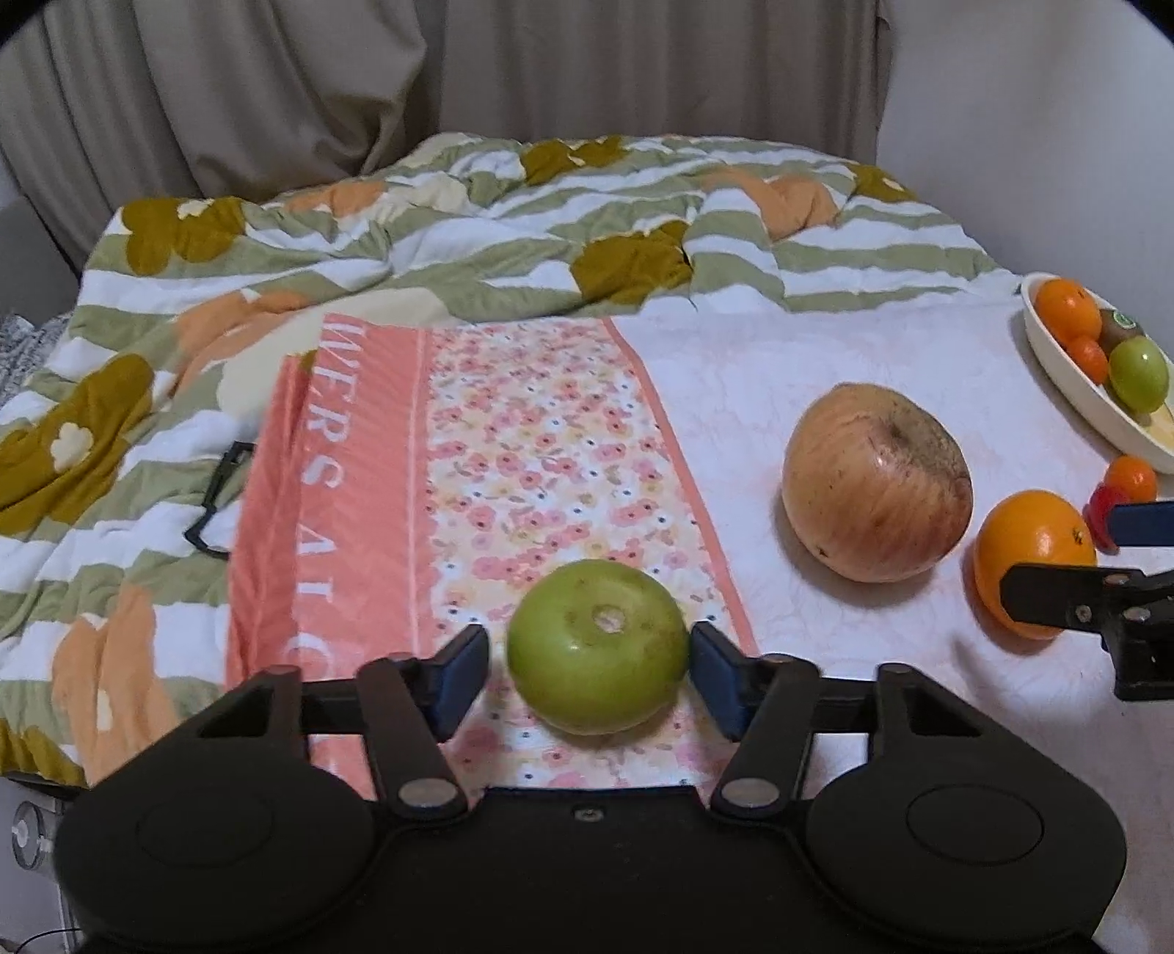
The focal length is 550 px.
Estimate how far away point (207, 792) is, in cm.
5.1
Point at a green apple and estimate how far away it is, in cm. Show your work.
Location: (596, 641)
Endpoints: (506, 647), (687, 647)
Size in the image = 687 − 506 = 181 px
Physical size ≈ 4.8 cm
Distance from the camera = focal length × physical size ÷ size in the image = 550 × 4.8 ÷ 181 = 14.6 cm
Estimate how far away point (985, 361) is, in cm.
26.8
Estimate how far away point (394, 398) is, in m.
0.263
